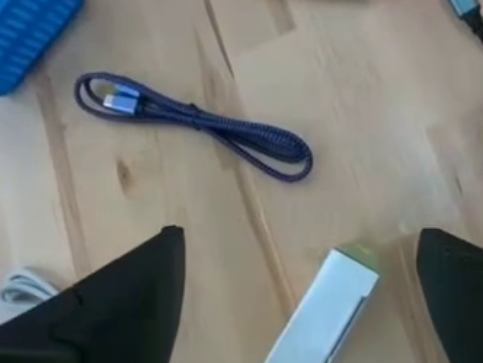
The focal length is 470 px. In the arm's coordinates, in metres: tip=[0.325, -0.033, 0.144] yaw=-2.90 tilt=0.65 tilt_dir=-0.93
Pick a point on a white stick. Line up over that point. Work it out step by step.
White stick: pixel (310, 334)
Where the gripper would land: (322, 253)
Gap right in the image ≈ -0.004 m
Gap up in the image ≈ -0.022 m
Image right, in the arm's axes = (cos(yaw), sin(yaw)) = (cos(-2.90), sin(-2.90)) = (-0.971, -0.239)
Image up, in the arm's axes = (-sin(yaw), cos(yaw)) = (0.239, -0.971)
Move = gap right * image right + gap up * image up = -0.004 * (-0.971, -0.239) + (-0.022) * (0.239, -0.971) = (-0.001, 0.022) m
New position = tip + move = (0.325, -0.033) + (-0.001, 0.022) = (0.324, -0.011) m
Distance to move = sqrt((-0.001)^2 + 0.022^2) = 0.022 m
Lined up before the move (within 0.02 m)? 0.022 >= 0.02, so no
